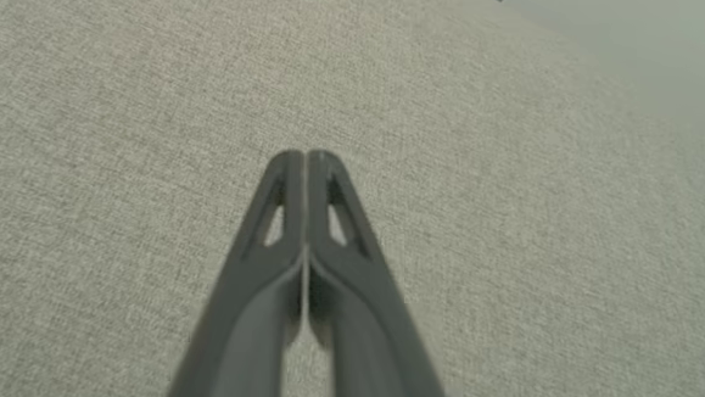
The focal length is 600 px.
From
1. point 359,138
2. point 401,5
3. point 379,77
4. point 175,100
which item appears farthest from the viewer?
point 401,5

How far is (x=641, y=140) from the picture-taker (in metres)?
0.39

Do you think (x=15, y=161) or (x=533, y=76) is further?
(x=533, y=76)

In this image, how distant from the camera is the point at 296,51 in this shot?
26.5 cm

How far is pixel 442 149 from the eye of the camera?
0.28 metres

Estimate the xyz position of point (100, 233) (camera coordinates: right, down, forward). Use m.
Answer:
(-0.076, 0.011, 0.175)

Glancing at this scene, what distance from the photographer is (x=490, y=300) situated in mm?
237

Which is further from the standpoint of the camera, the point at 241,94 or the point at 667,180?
the point at 667,180

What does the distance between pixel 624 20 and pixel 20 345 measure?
2.577 ft

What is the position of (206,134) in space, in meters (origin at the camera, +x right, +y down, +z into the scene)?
(-0.053, -0.024, 0.214)

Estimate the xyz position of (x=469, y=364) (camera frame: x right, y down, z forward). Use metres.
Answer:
(0.040, 0.057, 0.217)

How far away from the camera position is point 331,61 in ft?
0.90

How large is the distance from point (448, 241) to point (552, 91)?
169 millimetres

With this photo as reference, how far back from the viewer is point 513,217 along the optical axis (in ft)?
0.89

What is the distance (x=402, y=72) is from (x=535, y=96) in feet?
0.31

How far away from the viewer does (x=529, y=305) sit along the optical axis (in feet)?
0.81

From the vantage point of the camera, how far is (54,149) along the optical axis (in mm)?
181

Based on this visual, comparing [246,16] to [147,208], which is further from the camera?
[246,16]

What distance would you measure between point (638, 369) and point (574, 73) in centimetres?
21.8

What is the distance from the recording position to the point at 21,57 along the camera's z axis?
0.632 ft

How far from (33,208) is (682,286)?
11.37 inches

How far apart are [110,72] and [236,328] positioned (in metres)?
0.17

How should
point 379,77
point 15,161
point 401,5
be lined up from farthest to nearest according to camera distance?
point 401,5, point 379,77, point 15,161
